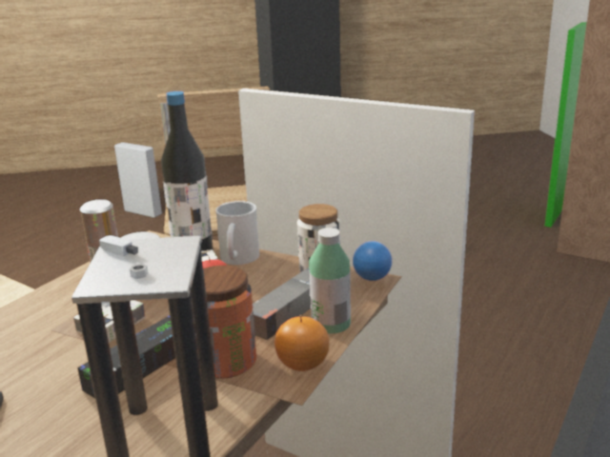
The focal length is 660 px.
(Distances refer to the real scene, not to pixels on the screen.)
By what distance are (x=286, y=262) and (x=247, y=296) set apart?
13.49 inches

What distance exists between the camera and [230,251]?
1.141 metres

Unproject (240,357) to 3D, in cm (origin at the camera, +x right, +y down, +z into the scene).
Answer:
(-8.5, 17.0, 87.0)

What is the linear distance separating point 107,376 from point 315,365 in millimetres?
291

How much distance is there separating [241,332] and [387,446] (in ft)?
3.245

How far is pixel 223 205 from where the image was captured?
120.6 cm

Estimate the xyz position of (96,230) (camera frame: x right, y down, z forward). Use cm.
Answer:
(-35.0, 0.4, 111.0)

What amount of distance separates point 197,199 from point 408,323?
0.618m

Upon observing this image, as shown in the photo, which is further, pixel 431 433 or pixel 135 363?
pixel 431 433

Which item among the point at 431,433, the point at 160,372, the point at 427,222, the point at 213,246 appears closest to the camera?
the point at 160,372

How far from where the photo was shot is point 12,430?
2.630ft

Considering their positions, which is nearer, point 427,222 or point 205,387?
point 205,387

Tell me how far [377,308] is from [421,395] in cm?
60.3

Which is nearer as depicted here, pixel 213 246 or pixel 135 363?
pixel 135 363

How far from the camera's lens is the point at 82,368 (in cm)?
84.7

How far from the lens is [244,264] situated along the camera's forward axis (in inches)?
46.92

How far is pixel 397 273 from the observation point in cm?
149.0

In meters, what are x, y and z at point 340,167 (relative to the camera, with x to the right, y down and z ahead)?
(0.079, -0.137, 1.467)

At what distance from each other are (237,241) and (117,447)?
51.6 centimetres

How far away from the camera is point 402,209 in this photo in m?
1.424

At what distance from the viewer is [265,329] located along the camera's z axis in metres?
0.954

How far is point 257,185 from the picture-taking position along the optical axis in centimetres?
161.2

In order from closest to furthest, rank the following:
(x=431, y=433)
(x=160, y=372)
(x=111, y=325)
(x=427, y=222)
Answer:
(x=160, y=372)
(x=111, y=325)
(x=427, y=222)
(x=431, y=433)
